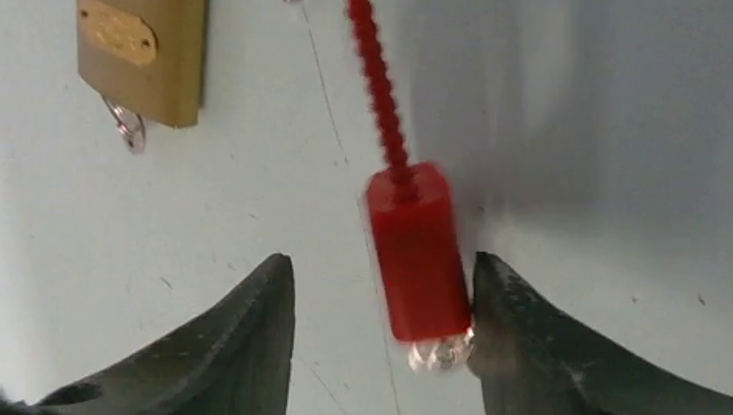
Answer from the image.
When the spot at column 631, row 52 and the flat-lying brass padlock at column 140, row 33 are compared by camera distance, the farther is the flat-lying brass padlock at column 140, row 33.
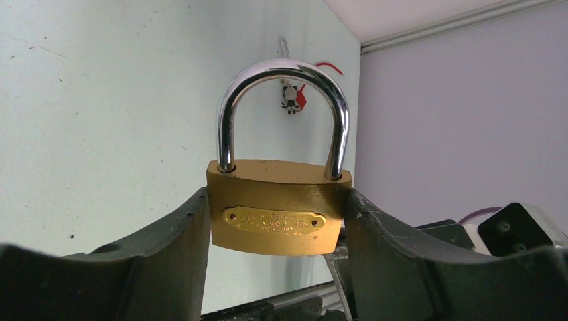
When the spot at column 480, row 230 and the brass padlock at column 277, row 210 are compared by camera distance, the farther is the spot at column 480, row 230.
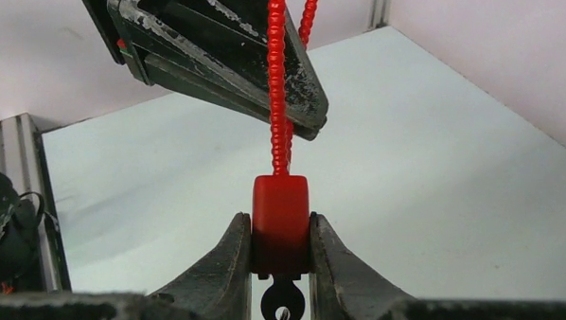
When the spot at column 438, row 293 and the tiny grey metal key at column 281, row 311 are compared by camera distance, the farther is the spot at column 438, row 293.
